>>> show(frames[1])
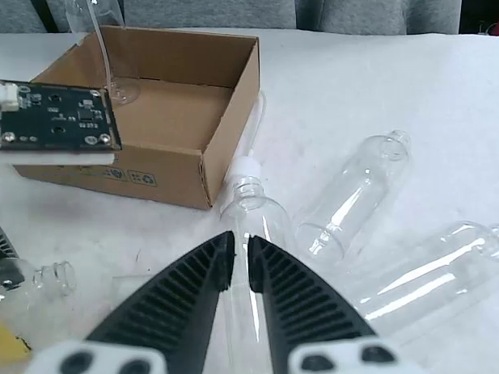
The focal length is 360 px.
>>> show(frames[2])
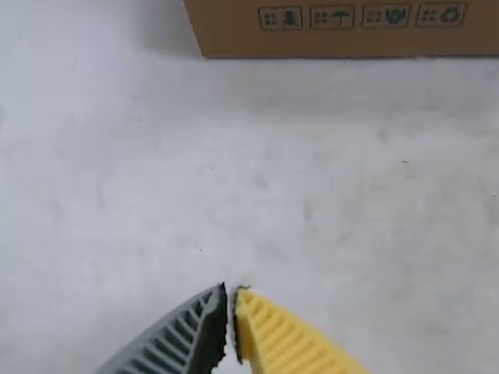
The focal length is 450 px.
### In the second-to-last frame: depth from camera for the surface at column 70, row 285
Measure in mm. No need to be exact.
233 millimetres

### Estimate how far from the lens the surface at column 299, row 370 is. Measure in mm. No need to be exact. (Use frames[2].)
97 millimetres

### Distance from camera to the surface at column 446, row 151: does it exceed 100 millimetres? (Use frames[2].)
Yes

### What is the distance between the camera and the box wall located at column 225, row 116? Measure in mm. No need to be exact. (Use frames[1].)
271 millimetres

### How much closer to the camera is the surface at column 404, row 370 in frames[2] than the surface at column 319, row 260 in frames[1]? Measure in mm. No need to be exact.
95 millimetres

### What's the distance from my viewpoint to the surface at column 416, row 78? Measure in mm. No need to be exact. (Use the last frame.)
224 millimetres

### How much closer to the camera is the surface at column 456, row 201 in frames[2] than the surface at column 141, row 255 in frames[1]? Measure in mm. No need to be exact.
61 millimetres

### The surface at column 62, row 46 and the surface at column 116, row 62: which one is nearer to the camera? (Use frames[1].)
The surface at column 116, row 62

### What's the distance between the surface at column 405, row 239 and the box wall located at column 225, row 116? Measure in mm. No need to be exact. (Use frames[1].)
158 millimetres

